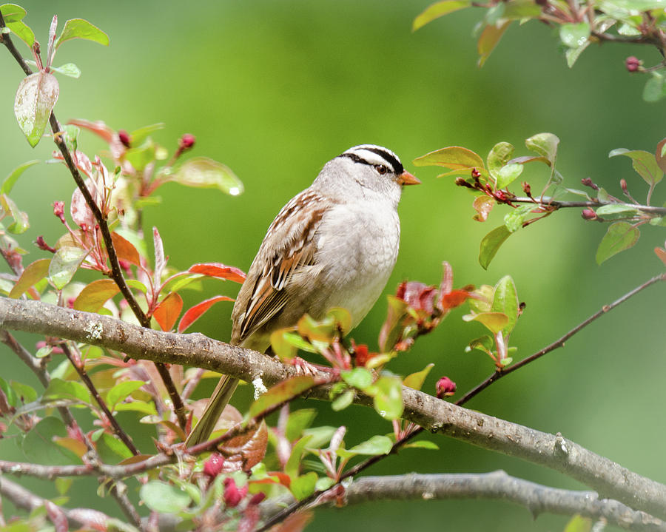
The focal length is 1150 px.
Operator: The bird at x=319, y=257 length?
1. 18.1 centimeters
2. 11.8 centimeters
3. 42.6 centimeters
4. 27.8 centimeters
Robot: 1
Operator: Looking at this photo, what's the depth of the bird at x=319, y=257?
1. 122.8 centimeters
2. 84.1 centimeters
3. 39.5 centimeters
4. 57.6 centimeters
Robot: 4
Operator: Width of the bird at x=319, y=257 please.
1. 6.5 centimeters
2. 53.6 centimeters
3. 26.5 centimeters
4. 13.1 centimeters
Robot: 1
